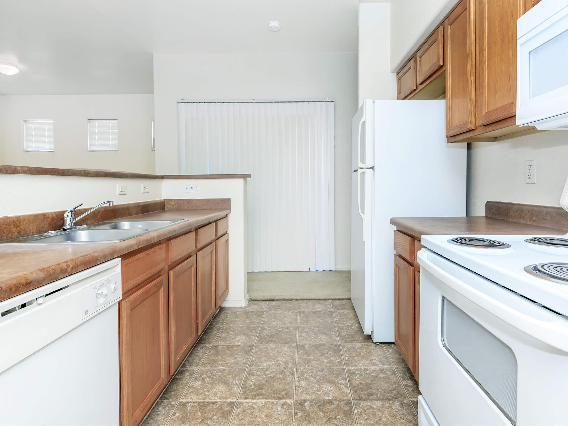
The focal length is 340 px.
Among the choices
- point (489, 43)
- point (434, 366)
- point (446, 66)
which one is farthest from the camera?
point (446, 66)

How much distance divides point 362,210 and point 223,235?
3.91 feet

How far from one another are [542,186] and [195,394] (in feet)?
6.66

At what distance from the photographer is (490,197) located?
2.07 meters

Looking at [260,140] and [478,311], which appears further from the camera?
[260,140]

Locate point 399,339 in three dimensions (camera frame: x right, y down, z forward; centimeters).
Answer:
(68, 74, 195)

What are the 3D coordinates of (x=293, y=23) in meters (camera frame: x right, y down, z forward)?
(0.09, -1.95, 3.46)

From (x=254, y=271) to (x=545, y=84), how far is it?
3.75 meters

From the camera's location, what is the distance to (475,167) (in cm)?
226

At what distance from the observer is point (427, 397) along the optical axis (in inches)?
50.9

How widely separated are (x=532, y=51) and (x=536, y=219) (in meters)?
0.91

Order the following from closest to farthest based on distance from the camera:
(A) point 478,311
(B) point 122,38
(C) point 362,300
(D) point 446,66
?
(A) point 478,311 → (D) point 446,66 → (C) point 362,300 → (B) point 122,38

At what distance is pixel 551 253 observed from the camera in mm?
1014

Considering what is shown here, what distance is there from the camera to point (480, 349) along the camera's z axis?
0.91 meters

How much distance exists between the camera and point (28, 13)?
3.32m

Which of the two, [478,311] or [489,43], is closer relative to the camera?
[478,311]

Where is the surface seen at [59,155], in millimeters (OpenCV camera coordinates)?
(-3868, -998, 5905)

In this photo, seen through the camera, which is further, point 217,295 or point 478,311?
point 217,295

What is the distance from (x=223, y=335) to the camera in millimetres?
2453

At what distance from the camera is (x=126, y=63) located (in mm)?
4549

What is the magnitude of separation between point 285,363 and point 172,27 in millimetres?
3475

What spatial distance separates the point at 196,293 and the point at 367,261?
3.73 ft

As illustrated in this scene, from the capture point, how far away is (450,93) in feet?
6.45
